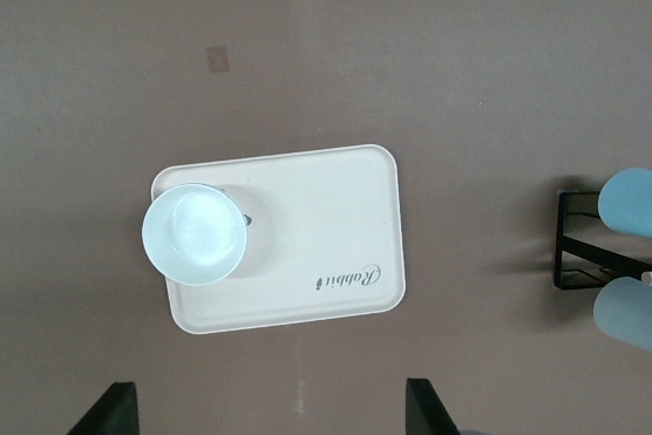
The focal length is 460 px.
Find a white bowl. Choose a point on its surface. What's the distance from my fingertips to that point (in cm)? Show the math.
Where the fingertips would meet: pixel (274, 389), depth ≈ 16.4 cm
White bowl: pixel (194, 224), depth ≈ 55.8 cm
Ahead = object depth − fingertip depth = 55.8 − 16.4 = 39.4 cm
Right of the fingertips ≈ -12.3 cm
Down from the fingertips ≈ -5.3 cm
Distance = √(ahead² + right² + down²) = √(39.4² + (-12.3)² + (-5.3)²) = 41.6 cm
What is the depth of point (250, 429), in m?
0.63
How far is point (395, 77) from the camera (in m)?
0.56
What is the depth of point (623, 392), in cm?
64.4
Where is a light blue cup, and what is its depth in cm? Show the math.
Pixel: (636, 199)
Opposite edges: (633, 233), (646, 170)
Apparent size = √((646 − 633)² + (233 − 170)²) = 64 px
Real size ≈ 6.8 cm
Depth = focal length × real size ÷ apparent size = 460 × 6.8 ÷ 64 = 48.9 cm
